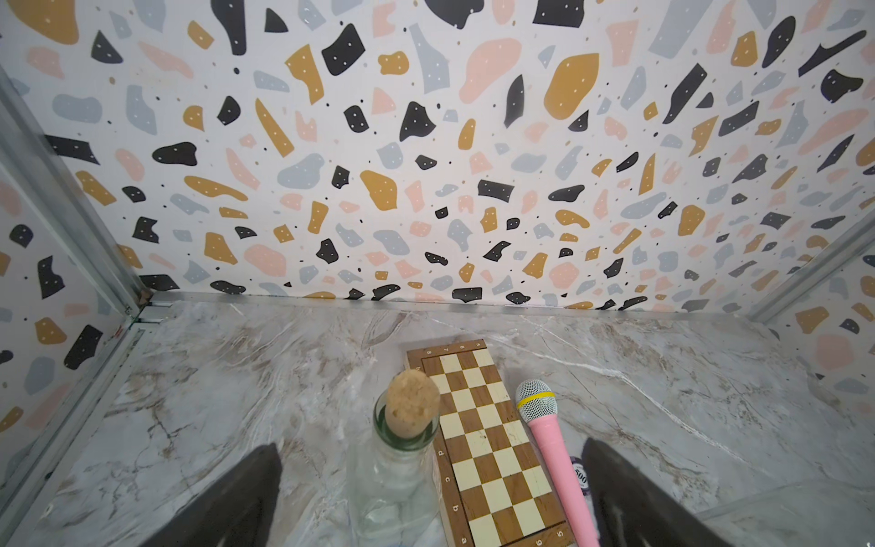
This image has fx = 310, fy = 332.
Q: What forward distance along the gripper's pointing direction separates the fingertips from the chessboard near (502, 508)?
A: Approx. 4.8in
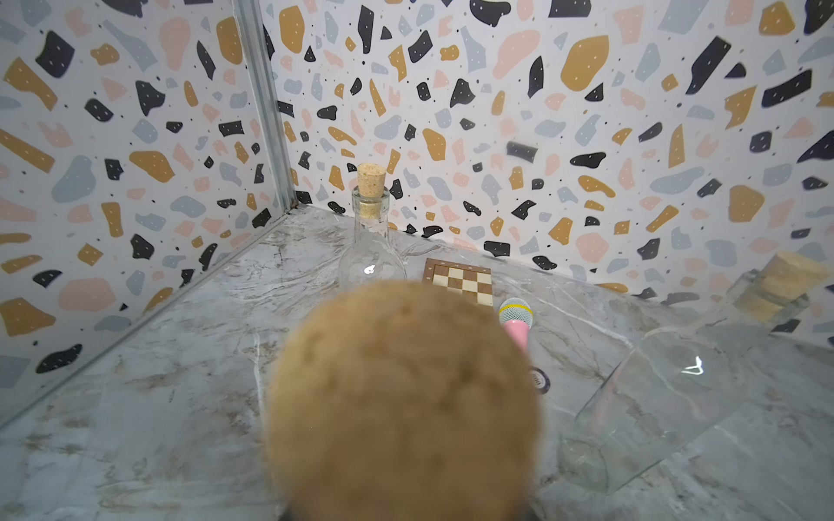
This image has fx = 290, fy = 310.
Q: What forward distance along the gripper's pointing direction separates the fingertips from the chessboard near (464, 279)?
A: Approx. 15.0in
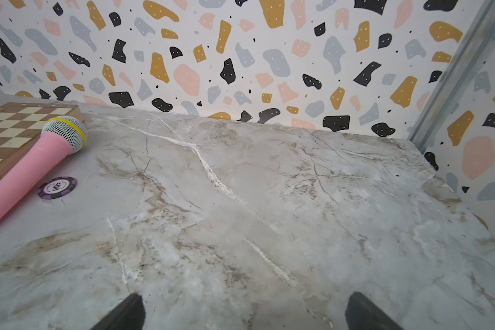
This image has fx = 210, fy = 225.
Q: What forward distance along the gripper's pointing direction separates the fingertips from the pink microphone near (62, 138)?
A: Approx. 8.7in
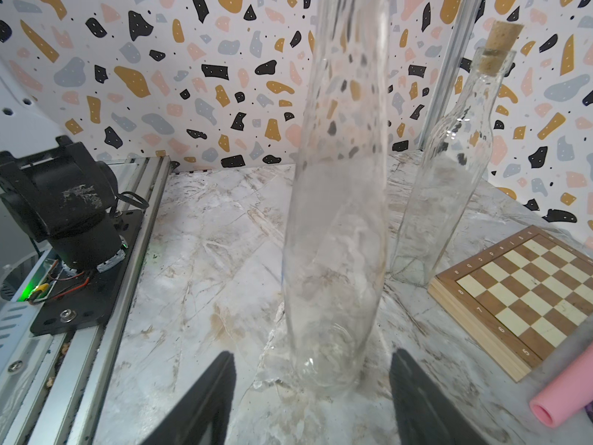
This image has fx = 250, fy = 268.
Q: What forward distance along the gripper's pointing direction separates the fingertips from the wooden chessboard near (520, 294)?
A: Approx. 6.9in
